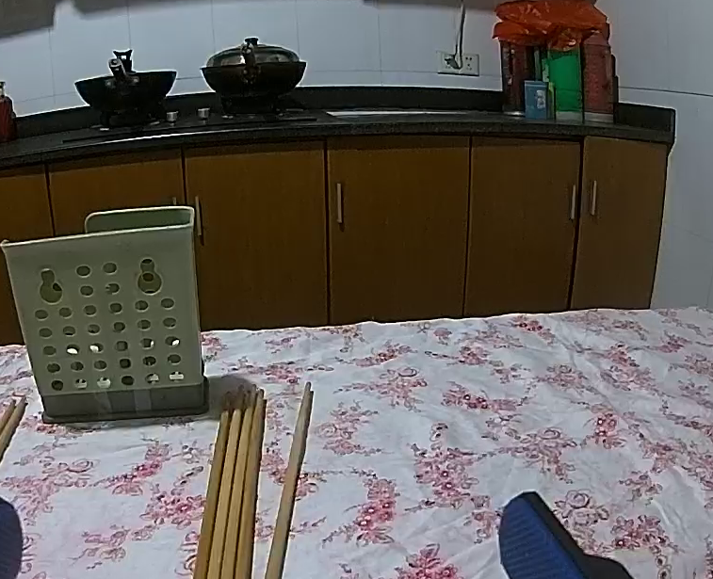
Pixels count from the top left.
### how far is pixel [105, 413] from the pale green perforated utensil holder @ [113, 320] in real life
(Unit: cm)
8 cm

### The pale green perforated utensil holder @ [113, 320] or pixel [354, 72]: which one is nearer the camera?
the pale green perforated utensil holder @ [113, 320]

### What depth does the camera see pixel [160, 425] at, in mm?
397 mm

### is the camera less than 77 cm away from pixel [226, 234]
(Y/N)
N

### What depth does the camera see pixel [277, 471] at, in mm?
351 mm

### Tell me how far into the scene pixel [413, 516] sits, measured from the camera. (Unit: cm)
31 cm

